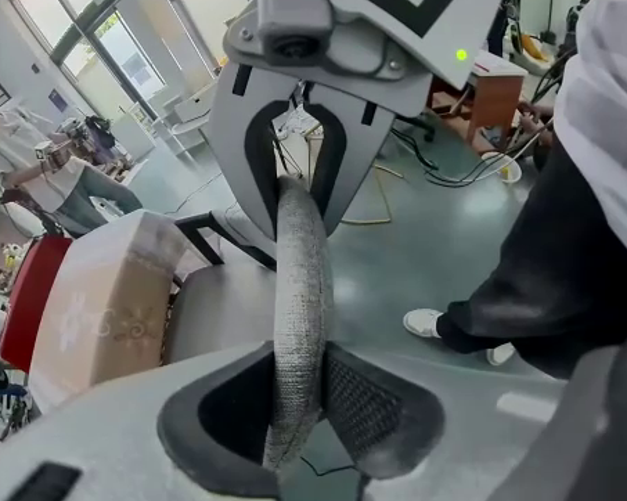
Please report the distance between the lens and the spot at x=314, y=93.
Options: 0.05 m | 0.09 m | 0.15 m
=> 0.09 m
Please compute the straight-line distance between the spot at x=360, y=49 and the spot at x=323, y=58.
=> 0.02 m
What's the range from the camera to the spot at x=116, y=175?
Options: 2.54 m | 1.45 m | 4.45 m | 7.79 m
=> 2.54 m
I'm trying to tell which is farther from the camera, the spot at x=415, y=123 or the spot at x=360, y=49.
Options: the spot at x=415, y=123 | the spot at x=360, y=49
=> the spot at x=415, y=123
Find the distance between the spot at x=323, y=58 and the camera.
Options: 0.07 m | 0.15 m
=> 0.07 m
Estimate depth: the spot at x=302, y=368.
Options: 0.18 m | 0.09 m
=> 0.09 m
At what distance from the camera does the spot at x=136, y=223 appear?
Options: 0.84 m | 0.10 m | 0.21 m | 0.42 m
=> 0.42 m
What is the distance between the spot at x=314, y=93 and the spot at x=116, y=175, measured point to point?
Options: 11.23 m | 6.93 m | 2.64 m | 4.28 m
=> 4.28 m
